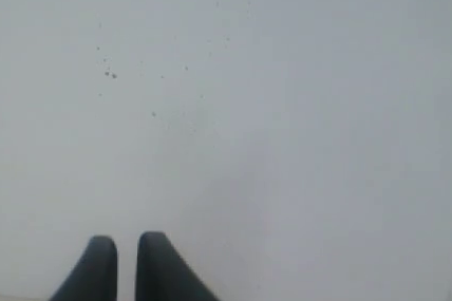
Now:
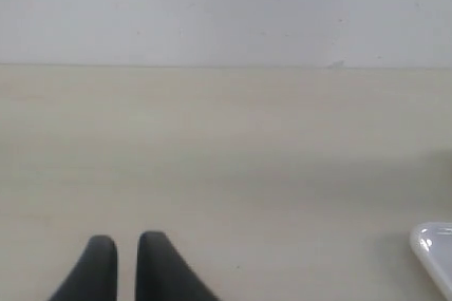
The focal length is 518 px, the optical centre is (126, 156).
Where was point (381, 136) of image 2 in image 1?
out of view
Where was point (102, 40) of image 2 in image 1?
[42, 275]
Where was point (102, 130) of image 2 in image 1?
out of view
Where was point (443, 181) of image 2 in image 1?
out of view
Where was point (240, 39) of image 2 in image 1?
hidden
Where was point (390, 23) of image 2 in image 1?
[299, 293]
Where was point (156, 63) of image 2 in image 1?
out of view
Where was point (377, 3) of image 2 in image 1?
[288, 275]
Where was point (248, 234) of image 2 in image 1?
out of view
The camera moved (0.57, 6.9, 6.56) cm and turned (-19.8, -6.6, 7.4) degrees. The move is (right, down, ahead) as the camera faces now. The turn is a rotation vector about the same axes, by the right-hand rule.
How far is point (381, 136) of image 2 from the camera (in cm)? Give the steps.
Same point in image 1: out of view, so can't triangulate
Depth by eye ≈ 55.5 cm
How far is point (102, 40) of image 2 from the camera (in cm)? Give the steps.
Same point in image 1: (42, 275)
Lens distortion: small
Corrected for the turn = (42, 275) rotated by (19.8, 6.6, -7.4) degrees = (108, 99)
Disparity in y = 99 − 40 = 59 px
Pixels from centre = 99 − 156 = -57 px
Depth = (focal length × move down − pixels from centre × move ahead) ÷ disparity = (518 × 6.9 − (-57) × 6.56) ÷ 59 = (3574.2 − (-373.92)) ÷ 59 = 3948.12 ÷ 59 = 66.9 cm
